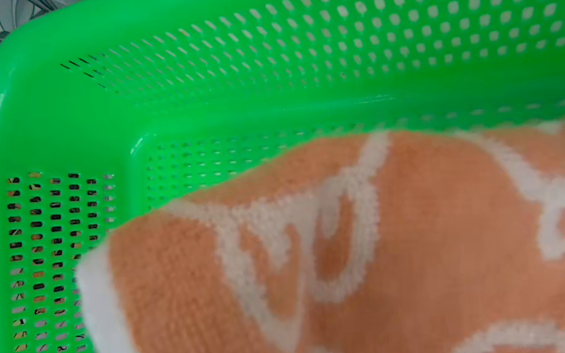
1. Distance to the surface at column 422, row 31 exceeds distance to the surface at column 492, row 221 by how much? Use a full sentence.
Taking the surface at column 492, row 221 as the reference, the surface at column 422, row 31 is farther away by 3.5 in.
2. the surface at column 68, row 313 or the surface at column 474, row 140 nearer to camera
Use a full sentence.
Between the surface at column 68, row 313 and the surface at column 474, row 140, the one closer to the camera is the surface at column 474, row 140.
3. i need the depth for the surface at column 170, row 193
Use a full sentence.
Relative to the camera, the surface at column 170, row 193 sits at a depth of 11.2 in.
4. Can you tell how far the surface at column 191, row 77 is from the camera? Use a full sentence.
By my estimate, the surface at column 191, row 77 is 9.1 in from the camera.
